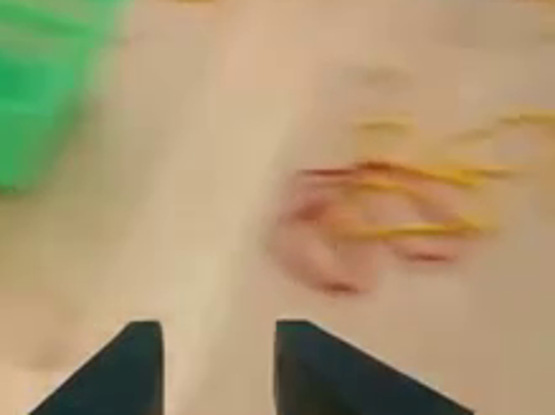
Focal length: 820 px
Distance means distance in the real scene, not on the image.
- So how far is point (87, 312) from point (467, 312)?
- 6.0 inches
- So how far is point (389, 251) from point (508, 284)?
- 2.0 inches
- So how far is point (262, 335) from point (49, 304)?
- 3.2 inches
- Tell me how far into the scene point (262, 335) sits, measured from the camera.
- 12.4 inches
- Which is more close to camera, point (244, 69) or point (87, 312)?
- point (87, 312)
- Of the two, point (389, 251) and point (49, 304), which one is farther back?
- point (389, 251)
